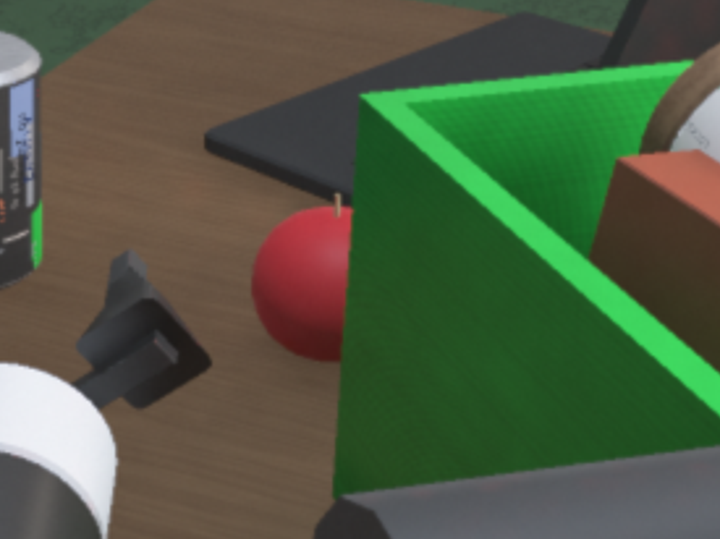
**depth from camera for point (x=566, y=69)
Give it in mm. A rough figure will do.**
1156 millimeters, roughly.

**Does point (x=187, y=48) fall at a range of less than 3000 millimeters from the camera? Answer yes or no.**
Yes

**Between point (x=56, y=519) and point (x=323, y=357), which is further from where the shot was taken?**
The farther one is point (x=323, y=357).

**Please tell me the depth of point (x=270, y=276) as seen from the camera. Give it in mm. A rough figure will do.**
It's roughly 802 millimeters from the lens.

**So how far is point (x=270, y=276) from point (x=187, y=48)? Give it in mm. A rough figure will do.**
414 millimeters or so.

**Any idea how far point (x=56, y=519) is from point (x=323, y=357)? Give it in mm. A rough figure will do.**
Approximately 313 millimeters.

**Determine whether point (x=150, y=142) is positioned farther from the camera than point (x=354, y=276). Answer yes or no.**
Yes

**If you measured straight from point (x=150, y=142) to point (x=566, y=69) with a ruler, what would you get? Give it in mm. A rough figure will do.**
276 millimeters

